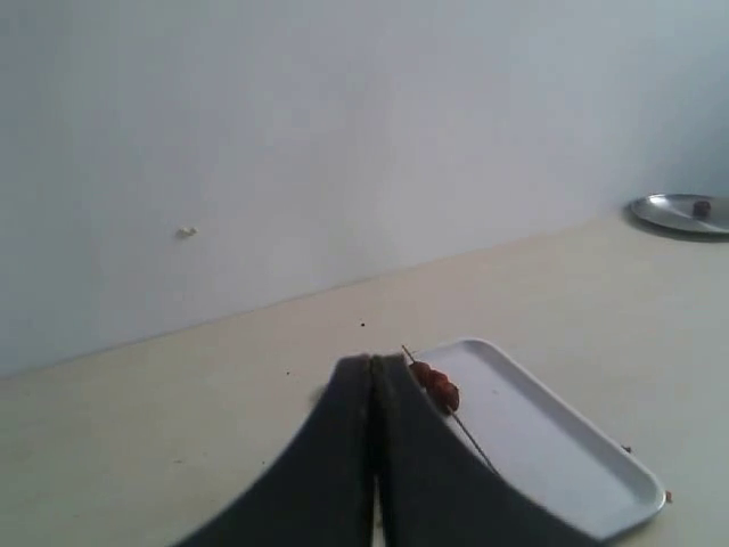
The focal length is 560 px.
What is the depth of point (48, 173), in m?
0.56
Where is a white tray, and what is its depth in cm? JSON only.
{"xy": [542, 447], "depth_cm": 47.8}
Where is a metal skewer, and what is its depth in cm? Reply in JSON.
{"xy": [406, 350], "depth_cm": 62.7}
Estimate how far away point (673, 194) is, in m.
1.05
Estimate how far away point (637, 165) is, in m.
0.98
